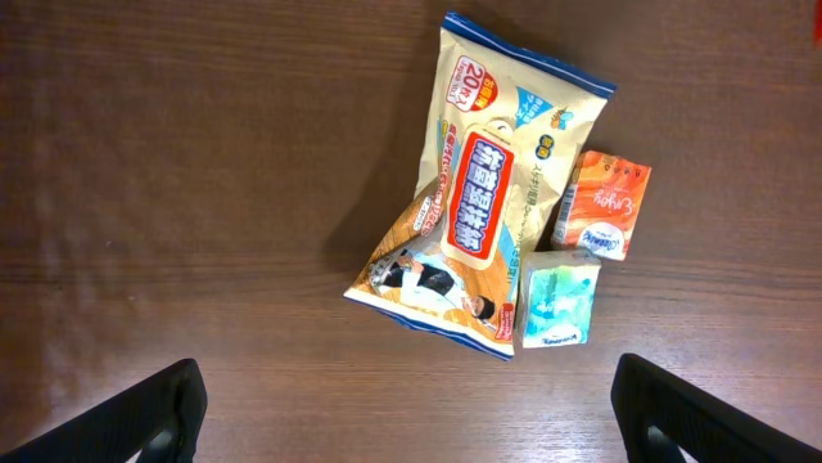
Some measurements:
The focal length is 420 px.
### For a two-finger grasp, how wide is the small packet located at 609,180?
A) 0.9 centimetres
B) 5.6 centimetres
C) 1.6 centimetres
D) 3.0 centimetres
B

